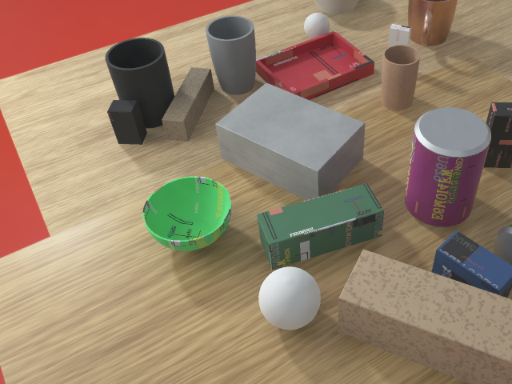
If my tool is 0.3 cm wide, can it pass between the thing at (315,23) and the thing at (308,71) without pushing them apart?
yes
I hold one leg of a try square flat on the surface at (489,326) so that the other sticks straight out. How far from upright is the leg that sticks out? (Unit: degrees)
0
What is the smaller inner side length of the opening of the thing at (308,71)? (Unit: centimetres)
9.0
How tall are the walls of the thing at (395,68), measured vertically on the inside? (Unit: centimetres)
6.5
